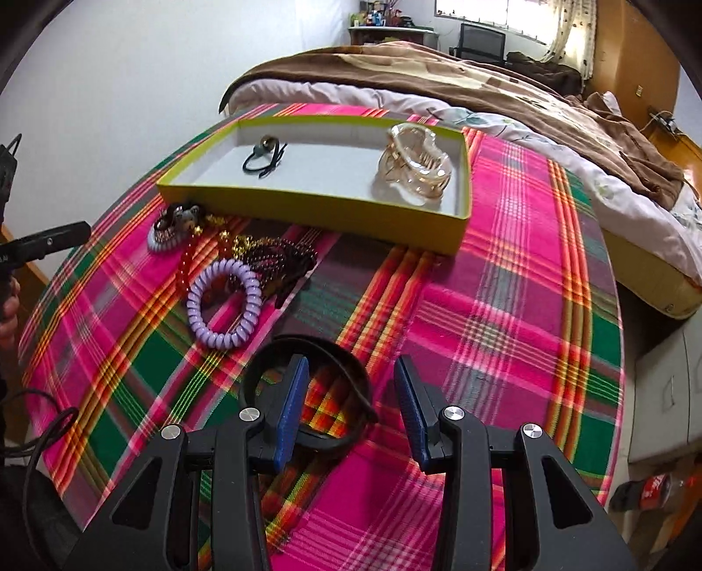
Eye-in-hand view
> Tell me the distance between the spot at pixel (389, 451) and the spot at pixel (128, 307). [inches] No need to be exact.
Straight-line distance, the spot at pixel (389, 451) to the spot at pixel (128, 307): 8 in.
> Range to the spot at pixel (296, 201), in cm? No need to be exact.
In this image, the depth of the spot at pixel (296, 201) is roughly 17 cm.
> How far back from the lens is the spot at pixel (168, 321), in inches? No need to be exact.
From the viewpoint of this photo, the spot at pixel (168, 321) is 6 in away.
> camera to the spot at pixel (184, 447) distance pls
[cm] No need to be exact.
The spot at pixel (184, 447) is at a depth of 6 cm.
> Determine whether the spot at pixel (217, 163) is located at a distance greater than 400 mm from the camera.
no
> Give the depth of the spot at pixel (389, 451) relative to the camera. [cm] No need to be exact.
Looking through the camera, the spot at pixel (389, 451) is about 11 cm away.
